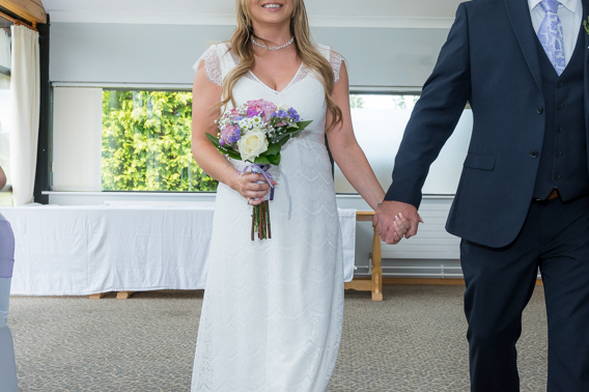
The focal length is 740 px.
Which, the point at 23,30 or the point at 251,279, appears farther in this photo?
the point at 23,30

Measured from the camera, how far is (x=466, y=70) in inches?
78.7

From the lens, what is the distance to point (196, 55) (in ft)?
26.8

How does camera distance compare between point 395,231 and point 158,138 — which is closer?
point 395,231

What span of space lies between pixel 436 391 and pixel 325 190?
1.78 metres

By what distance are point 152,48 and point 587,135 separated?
22.6ft

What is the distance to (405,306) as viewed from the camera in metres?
6.29

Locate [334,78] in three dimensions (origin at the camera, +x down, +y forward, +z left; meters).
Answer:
(-0.33, 2.11, -0.12)

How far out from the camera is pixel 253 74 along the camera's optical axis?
207cm

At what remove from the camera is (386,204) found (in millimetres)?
1998

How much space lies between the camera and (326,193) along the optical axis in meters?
2.04

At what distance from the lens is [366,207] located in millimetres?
7644

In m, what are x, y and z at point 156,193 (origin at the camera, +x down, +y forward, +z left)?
(-0.03, 8.27, 1.49)

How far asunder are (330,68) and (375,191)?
0.37 meters

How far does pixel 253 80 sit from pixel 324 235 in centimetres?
47

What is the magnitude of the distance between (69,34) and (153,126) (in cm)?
132

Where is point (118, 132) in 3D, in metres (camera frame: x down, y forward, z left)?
(-0.70, 8.33, 1.91)

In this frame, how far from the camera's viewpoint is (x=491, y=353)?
2.01 meters

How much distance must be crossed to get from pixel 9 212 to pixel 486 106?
564 centimetres

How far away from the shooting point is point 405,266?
26.2ft

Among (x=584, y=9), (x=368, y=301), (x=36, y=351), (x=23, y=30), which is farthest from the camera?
(x=23, y=30)

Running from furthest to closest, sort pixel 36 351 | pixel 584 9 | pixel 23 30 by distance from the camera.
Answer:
pixel 23 30 → pixel 36 351 → pixel 584 9

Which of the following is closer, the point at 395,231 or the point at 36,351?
the point at 395,231
